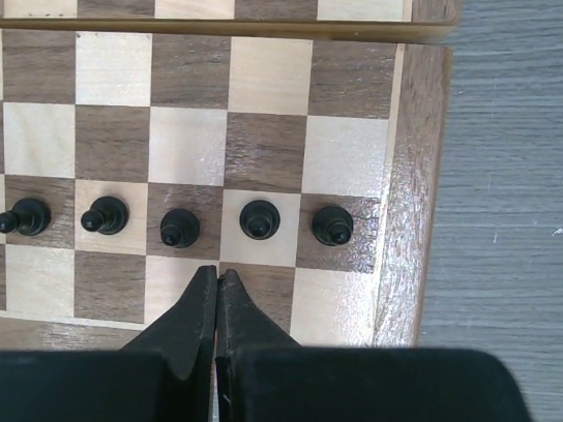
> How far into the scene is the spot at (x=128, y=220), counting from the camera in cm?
17.6 cm
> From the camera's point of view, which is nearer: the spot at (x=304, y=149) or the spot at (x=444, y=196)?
the spot at (x=304, y=149)
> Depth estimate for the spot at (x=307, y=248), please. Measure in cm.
18.0 cm
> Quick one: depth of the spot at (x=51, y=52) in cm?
16.8 cm
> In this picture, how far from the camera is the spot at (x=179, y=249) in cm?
17.9 cm
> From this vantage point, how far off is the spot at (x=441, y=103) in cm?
17.6 cm
